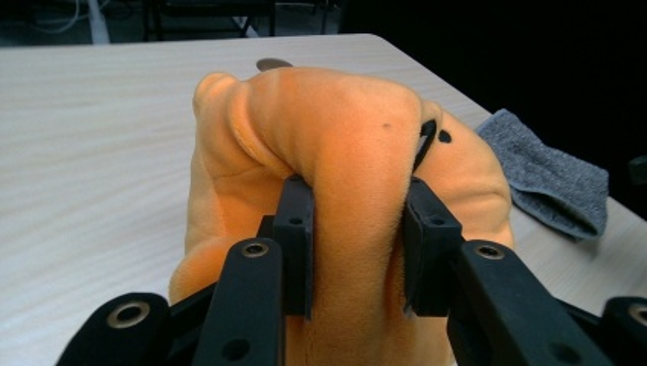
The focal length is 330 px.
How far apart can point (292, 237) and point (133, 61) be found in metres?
0.385

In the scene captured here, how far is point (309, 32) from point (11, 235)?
2214mm

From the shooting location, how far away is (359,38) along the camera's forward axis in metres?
0.560

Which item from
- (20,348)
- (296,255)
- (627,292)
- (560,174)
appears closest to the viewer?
(296,255)

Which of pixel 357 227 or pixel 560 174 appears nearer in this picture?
pixel 357 227

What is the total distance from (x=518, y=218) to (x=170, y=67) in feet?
1.314

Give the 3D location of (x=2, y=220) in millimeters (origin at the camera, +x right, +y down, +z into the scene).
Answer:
(-202, 23, 207)

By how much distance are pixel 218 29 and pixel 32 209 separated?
1.684 m

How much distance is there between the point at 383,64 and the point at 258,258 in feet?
1.621

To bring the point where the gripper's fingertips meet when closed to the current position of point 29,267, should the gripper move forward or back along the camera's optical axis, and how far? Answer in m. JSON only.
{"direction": "forward", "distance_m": 0.077}

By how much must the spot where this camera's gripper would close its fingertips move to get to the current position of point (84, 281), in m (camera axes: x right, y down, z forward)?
(-0.149, 0.050, 0.078)

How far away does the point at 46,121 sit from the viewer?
0.898ft

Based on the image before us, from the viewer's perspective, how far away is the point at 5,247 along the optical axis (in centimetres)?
19.6

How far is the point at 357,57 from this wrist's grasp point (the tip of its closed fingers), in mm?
441

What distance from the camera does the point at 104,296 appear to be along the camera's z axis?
18.9cm

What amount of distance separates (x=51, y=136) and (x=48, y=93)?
0.064 meters

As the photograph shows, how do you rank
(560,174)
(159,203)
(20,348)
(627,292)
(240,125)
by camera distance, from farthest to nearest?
(560,174) → (627,292) → (159,203) → (20,348) → (240,125)

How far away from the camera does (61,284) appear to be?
18.8cm

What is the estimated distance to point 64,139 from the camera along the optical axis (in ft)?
0.869

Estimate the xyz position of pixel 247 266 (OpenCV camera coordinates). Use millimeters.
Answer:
(-14, 16, 63)

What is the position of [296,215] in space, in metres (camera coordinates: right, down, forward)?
(-0.006, 0.008, 0.078)

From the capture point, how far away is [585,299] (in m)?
0.264

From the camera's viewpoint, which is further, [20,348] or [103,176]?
[103,176]

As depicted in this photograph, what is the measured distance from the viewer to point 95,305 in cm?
18.4

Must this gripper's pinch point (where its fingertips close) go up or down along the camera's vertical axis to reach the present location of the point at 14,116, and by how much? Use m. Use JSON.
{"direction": "up", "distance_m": 0.062}

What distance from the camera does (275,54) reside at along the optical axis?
453mm

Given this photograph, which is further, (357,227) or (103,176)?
(103,176)
